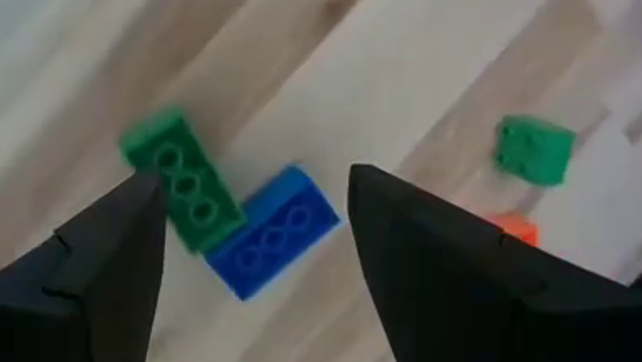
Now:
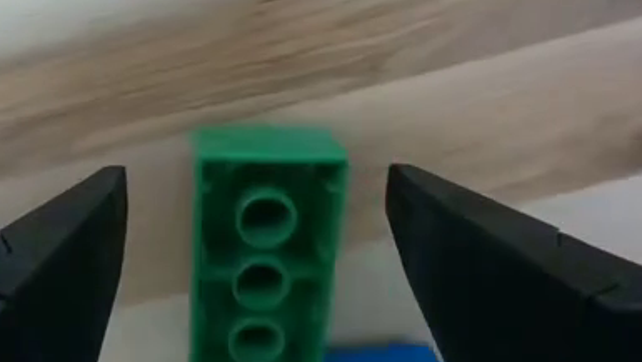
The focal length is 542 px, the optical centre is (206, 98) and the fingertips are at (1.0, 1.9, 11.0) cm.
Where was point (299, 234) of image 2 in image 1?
[188, 156]
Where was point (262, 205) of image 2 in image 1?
[163, 155]
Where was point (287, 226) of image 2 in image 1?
[179, 158]
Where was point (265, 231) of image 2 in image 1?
[172, 165]
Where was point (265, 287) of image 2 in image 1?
[190, 188]
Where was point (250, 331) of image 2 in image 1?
[200, 210]
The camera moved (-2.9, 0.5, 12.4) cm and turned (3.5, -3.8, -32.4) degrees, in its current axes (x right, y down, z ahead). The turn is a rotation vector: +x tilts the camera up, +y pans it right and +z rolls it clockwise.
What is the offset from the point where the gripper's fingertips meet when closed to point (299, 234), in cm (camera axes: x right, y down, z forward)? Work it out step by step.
Match in image 1: (188, 156)
Lens distortion: small
Corrected for the turn = (188, 156) rotated by (-3.5, 3.8, 32.4) degrees = (184, 179)
Disparity in x = 184 - 299 = -115 px
Pixels from centre = 184 - 206 = -22 px
Depth = (focal length * move right - pixels from centre * move ahead) / disparity = (542 * (-2.9) - (-22) * 12.4) / (-115) = (-1571.8 - (-272.8)) / (-115) = -1299 / (-115) = 11.3 cm
Right of the camera = (x - centre x) * depth / focal length = (299 - 206) * 11.3 / 542 = 1.9 cm
Down from the camera = (y - centre y) * depth / focal length = (234 - 98) * 11.3 / 542 = 2.8 cm
Offset = (right, down, depth) - fingertips = (1.9, 2.8, 11.3) - (1.0, 1.9, 11.0) = (0.9, 0.9, 0.3) cm
Between the fingers? yes
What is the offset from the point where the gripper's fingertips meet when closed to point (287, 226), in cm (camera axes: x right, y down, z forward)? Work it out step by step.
Match in image 1: (179, 158)
Lens distortion: small
Corrected for the turn = (179, 158) rotated by (-3.5, 3.8, 32.4) degrees = (176, 176)
Disparity in x = 176 - 287 = -111 px
Pixels from centre = 176 - 206 = -30 px
Depth = (focal length * move right - pixels from centre * move ahead) / disparity = (542 * (-2.9) - (-30) * 12.4) / (-111) = (-1571.8 - (-372)) / (-111) = -1199.8 / (-111) = 10.8 cm
Right of the camera = (x - centre x) * depth / focal length = (287 - 206) * 10.8 / 542 = 1.6 cm
Down from the camera = (y - centre y) * depth / focal length = (226 - 98) * 10.8 / 542 = 2.6 cm
Offset = (right, down, depth) - fingertips = (1.6, 2.6, 10.8) - (1.0, 1.9, 11.0) = (0.6, 0.7, -0.2) cm
Between the fingers? yes
